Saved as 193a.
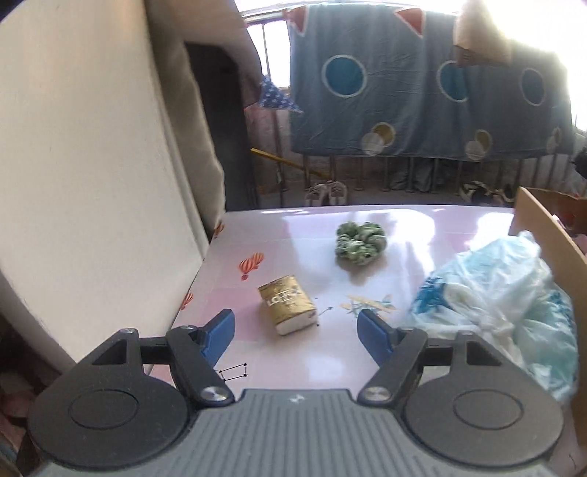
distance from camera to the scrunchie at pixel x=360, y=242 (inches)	16.3
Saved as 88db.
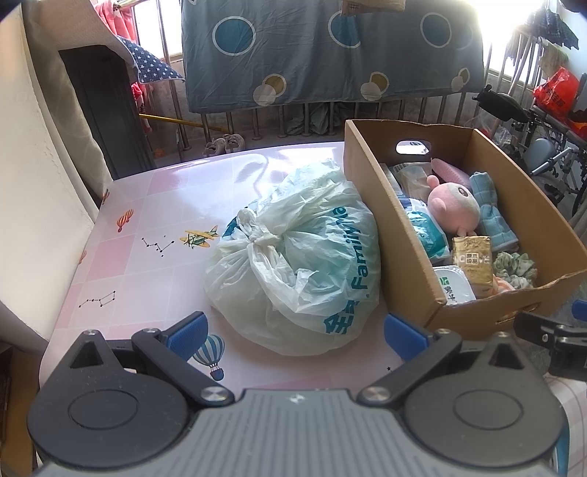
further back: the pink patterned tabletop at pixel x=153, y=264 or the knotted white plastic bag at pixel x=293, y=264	pink patterned tabletop
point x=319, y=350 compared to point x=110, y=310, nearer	point x=319, y=350
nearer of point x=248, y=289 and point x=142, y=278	point x=248, y=289
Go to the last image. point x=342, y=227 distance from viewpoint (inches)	11.7
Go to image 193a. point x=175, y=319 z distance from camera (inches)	14.6
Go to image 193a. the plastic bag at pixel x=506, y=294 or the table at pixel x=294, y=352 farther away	table
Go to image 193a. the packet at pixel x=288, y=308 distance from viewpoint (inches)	13.2
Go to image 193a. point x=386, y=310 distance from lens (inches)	13.4
